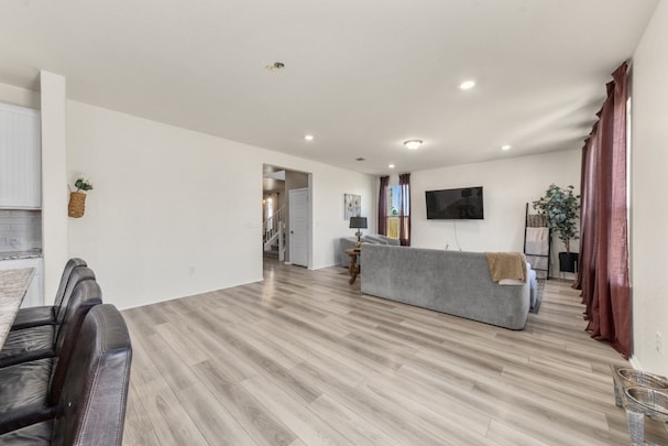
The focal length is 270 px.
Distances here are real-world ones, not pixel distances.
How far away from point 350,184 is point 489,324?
508 cm

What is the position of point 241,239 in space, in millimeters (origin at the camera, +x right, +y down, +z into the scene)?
(-1665, 296, 4891)

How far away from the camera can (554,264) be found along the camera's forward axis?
5.77 metres

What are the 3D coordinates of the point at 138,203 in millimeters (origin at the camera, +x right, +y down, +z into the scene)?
(-2664, -269, 3672)

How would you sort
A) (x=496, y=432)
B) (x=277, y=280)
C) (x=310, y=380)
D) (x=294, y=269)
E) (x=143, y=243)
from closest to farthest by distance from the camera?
(x=496, y=432) → (x=310, y=380) → (x=143, y=243) → (x=277, y=280) → (x=294, y=269)

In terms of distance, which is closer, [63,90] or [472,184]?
[63,90]

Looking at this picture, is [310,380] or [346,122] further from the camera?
[346,122]

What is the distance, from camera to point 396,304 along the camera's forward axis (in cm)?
389

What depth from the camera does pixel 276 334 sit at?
9.42 ft

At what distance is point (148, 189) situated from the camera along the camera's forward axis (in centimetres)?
376

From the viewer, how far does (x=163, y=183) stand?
3.90 metres

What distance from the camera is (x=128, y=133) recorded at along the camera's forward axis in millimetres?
3581

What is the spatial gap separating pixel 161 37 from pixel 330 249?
544 centimetres

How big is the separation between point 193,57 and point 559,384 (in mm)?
3906

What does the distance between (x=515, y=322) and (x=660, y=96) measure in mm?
2215

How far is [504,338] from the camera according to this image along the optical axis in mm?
2803

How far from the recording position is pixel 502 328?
10.0ft

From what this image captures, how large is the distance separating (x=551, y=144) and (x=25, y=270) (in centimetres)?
727

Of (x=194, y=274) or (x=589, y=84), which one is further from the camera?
(x=194, y=274)

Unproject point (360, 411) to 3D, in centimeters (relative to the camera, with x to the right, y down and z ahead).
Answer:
(17, 120, 176)

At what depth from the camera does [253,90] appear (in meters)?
2.94

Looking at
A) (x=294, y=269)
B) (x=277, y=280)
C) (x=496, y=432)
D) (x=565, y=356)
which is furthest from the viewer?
(x=294, y=269)

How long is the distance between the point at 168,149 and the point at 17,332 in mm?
2980
